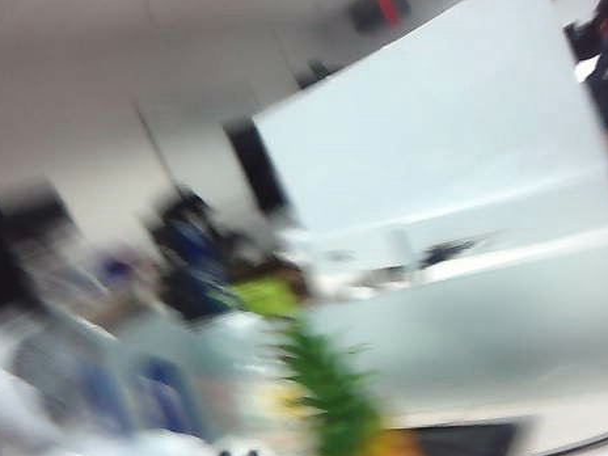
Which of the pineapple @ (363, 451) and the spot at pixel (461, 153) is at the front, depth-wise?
the pineapple @ (363, 451)

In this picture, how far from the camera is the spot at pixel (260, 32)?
The camera is 592.2 centimeters from the spot at pixel (260, 32).

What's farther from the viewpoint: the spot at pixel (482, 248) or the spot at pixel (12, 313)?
That would be the spot at pixel (12, 313).

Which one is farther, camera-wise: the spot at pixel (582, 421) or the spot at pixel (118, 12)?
The spot at pixel (118, 12) lies farther out.

